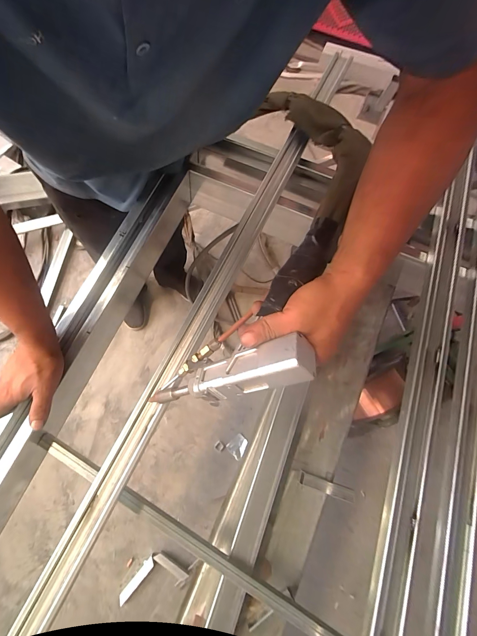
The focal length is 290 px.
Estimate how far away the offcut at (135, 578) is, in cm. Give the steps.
Edges: (153, 558), (119, 604)
True size ≈ 20.5 cm
Size in the image = √((153 − 119)² + (604 − 558)²) = 57 px
Distance = focal length × true size ÷ size in the image = 290 × 20.5 ÷ 57 = 104.3 cm
